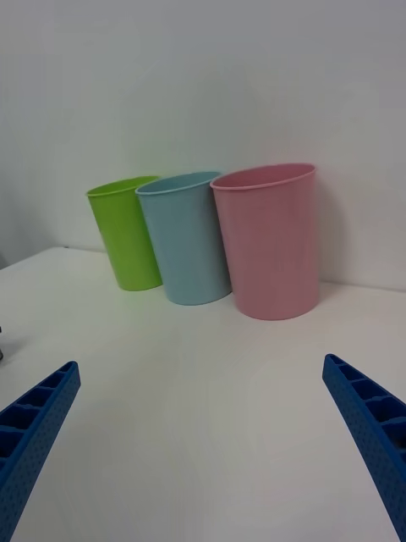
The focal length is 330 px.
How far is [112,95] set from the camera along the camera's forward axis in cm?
67.8

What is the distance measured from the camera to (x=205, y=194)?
0.530 metres

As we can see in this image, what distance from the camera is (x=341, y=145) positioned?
473mm

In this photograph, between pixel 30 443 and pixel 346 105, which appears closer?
pixel 30 443

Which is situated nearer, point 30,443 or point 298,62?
point 30,443

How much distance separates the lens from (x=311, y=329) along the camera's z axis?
49.4 centimetres

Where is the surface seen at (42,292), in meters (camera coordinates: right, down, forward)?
(-0.387, 0.047, 0.817)

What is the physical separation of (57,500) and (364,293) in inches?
20.08

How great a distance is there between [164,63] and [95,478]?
627mm

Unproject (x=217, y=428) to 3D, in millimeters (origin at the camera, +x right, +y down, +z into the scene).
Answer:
(21, 178, 379)

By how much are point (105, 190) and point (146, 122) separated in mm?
184

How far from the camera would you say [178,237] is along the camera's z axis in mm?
559

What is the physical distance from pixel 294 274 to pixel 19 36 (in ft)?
2.653

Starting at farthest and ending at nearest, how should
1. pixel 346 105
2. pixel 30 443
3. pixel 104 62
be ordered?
1. pixel 104 62
2. pixel 346 105
3. pixel 30 443

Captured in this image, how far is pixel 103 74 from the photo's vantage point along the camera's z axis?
66.2 centimetres

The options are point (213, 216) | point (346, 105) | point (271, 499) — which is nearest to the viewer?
point (271, 499)

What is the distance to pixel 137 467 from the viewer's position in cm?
36.0

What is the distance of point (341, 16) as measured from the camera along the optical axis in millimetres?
395

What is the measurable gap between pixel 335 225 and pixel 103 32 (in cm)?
55.0

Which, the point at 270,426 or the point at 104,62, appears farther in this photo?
the point at 104,62

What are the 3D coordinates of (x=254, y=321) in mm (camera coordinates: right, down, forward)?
(89, 78, 543)

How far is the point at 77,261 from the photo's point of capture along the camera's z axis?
96.5cm

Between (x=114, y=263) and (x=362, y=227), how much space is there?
1.587 ft
